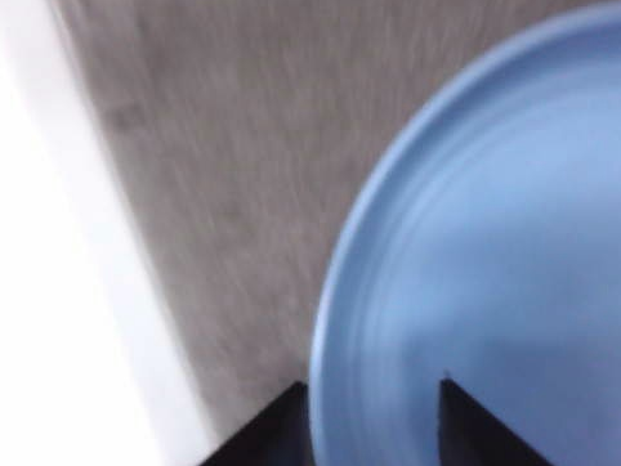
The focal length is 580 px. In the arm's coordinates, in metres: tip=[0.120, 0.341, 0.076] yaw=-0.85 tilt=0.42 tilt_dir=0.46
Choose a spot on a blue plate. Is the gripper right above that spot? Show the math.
Blue plate: at (557, 243)
Going straight down, the gripper lands at: (359, 377)
Error right in the picture ~ 0.058 m
Error up in the picture ~ 0.037 m
Picture right, in the arm's axes = (cos(yaw), sin(yaw)) = (cos(-0.85), sin(-0.85)) = (0.660, -0.751)
Picture up, in the arm's axes = (-sin(yaw), cos(yaw)) = (0.751, 0.660)
Move = error right * picture right + error up * picture up = 0.058 * (0.660, -0.751) + 0.037 * (0.751, 0.660) = (0.066, -0.019) m
Goal = tip + move = (0.120, 0.341) + (0.066, -0.019) = (0.186, 0.322) m
Distance to move = sqrt(0.066**2 + (-0.019)**2) = 0.069 m
Lined up (within 0.02 m)? 0.069 >= 0.02, so no
